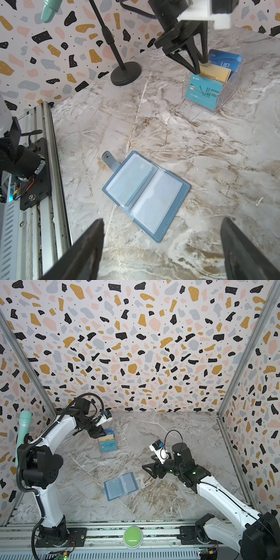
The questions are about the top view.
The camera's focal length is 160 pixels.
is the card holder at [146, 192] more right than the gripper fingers Nope.
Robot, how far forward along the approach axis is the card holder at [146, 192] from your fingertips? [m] The approach depth from the fingertips to the card holder at [146, 192] is about 0.163m.
